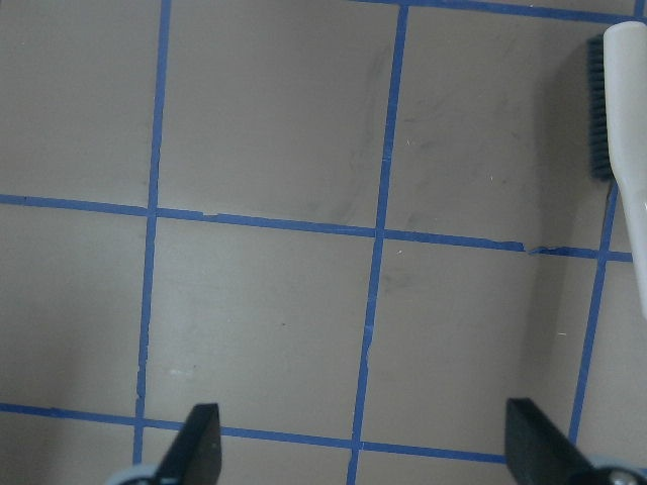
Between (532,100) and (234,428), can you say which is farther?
(234,428)

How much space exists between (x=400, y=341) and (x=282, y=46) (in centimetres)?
33.7

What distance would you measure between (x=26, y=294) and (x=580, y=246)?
1.990 feet

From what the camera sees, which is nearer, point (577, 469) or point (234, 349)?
point (577, 469)

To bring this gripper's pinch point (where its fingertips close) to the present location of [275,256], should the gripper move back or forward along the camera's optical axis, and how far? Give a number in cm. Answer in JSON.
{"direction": "forward", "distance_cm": 34.6}

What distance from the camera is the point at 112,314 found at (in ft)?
1.696

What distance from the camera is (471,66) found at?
0.479 meters

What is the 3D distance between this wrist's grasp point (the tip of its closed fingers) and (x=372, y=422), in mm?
393

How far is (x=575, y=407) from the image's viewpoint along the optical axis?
20.33 inches

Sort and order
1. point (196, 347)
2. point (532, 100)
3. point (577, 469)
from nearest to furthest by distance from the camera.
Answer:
1. point (577, 469)
2. point (532, 100)
3. point (196, 347)

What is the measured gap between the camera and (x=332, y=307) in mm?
510

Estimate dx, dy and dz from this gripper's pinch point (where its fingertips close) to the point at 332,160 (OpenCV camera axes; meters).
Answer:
(-0.008, -0.144, 0.334)

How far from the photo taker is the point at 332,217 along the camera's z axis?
0.500m

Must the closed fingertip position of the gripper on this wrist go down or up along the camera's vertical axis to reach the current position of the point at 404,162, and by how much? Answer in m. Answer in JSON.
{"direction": "up", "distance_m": 0.141}

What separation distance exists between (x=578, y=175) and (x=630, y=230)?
82 millimetres

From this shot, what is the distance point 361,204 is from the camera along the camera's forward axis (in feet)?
1.633

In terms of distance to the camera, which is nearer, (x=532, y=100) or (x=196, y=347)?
(x=532, y=100)

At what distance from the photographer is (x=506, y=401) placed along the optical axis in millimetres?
517

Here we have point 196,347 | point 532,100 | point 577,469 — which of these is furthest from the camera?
point 196,347

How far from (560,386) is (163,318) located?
0.445m

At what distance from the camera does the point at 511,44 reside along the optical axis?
0.476 meters

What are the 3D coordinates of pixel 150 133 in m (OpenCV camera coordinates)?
(-0.190, -0.112, 0.494)

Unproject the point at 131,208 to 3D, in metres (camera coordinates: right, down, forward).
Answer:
(-0.213, -0.033, 0.504)

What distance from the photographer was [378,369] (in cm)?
51.7

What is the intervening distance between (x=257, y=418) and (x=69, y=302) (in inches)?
9.68

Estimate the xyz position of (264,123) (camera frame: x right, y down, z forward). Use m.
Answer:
(-0.068, -0.121, 0.491)

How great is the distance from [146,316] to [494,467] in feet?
1.395
